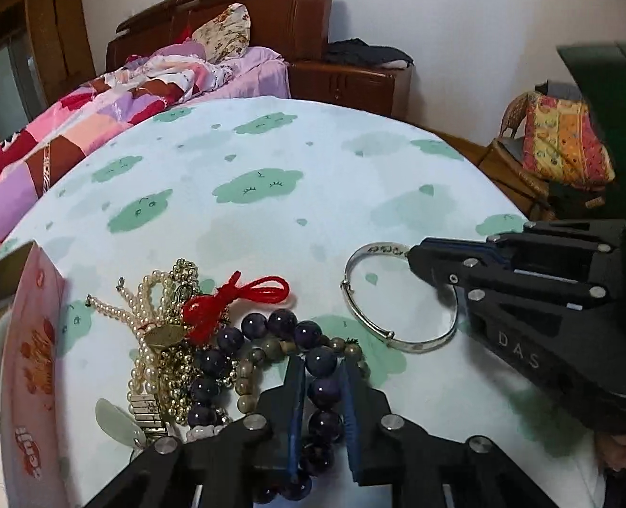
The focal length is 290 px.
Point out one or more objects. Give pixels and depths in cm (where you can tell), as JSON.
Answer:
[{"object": "pink tin box", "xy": [32, 367]}, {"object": "cloud-print tablecloth", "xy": [269, 162], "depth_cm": 25.4}, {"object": "silver bangle", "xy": [393, 338]}, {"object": "pale jade pendant", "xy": [113, 419], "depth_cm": 10.3}, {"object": "purple bead bracelet", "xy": [269, 322]}, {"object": "red cord", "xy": [241, 295]}]

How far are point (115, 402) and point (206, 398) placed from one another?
6.2 centimetres

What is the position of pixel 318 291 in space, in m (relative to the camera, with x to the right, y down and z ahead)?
(0.003, 0.021, 0.160)

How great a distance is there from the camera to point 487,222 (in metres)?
0.185

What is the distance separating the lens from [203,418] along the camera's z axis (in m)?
0.106

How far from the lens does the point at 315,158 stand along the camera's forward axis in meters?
0.254

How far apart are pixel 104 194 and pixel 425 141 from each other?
338 millimetres

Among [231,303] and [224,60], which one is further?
[224,60]

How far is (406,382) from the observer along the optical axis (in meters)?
0.122

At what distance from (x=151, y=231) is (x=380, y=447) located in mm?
213

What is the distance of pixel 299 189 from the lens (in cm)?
22.5

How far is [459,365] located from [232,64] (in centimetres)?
145.8

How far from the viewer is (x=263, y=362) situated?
13.2 cm

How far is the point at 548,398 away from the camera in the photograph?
10.6 cm

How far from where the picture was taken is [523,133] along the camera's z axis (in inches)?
31.91

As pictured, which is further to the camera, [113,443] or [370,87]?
[370,87]

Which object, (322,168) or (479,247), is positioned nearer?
(479,247)

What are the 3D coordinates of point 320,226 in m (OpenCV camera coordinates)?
(0.005, -0.019, 0.196)
